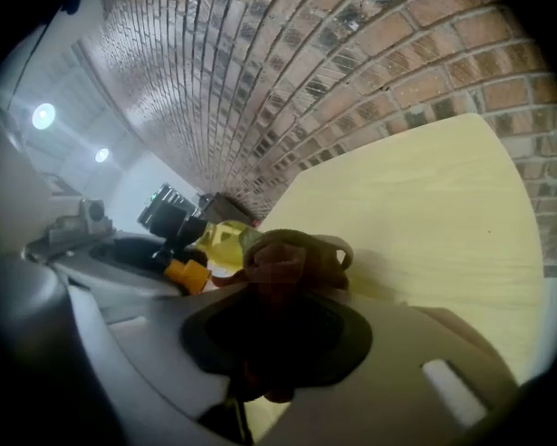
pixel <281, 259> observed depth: 98 millimeters
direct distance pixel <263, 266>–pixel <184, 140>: 1519 millimeters
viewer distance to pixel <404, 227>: 131 millimeters
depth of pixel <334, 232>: 221 millimeters
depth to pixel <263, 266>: 96 millimeters
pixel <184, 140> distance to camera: 1019 millimeters
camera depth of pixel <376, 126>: 244 millimeters
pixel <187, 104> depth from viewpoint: 530 millimeters
